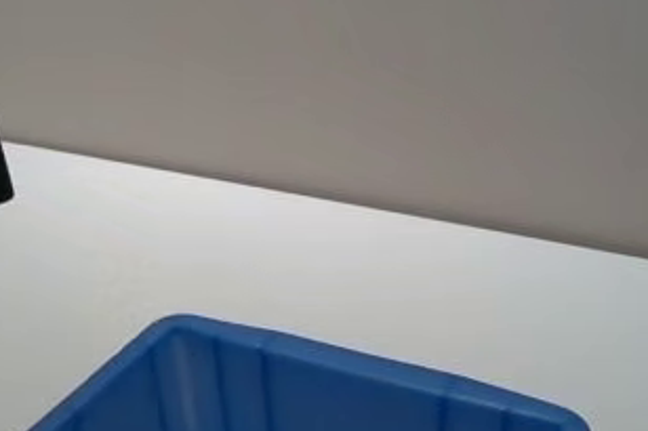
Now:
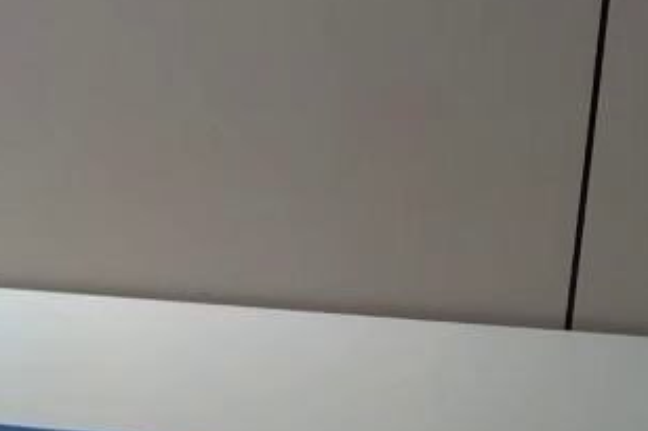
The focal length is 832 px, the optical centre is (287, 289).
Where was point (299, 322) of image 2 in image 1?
[629, 267]
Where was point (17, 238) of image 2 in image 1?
[320, 142]
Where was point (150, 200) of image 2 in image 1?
[473, 113]
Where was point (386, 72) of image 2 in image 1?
out of view
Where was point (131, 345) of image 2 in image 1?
[437, 270]
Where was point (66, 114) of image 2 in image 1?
[394, 10]
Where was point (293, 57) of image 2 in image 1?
out of view
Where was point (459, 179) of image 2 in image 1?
out of view
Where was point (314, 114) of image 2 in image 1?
out of view
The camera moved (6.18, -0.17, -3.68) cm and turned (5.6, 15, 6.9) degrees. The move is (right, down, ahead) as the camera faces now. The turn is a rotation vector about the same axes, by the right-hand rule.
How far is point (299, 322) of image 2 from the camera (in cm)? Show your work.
Same point in image 1: (629, 267)
Lens distortion: small
Without the rotation = (629, 267) rotated by (-5.6, -15, -6.9) degrees = (395, 322)
Shift in x = 395 − 299 = 96 px
Pixels from centre = 395 − 287 = 108 px
Depth = (focal length × move right − pixels from centre × move ahead) ÷ shift = (832 × 6.18 − 108 × (-3.68)) ÷ 96 = (5141.76 − (-397.44)) ÷ 96 = 5539.2 ÷ 96 = 57.7 cm
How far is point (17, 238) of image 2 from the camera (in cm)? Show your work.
Same point in image 1: (320, 142)
Lens distortion: small
Without the rotation = (320, 142) rotated by (-5.6, -15, -6.9) degrees = (87, 233)
Shift in x = 87 − 17 = 70 px
Pixels from centre = 87 − 287 = -200 px
Depth = (focal length × move right − pixels from centre × move ahead) ÷ shift = (832 × 6.18 − (-200) × (-3.68)) ÷ 70 = (5141.76 − 736) ÷ 70 = 4405.76 ÷ 70 = 62.9 cm
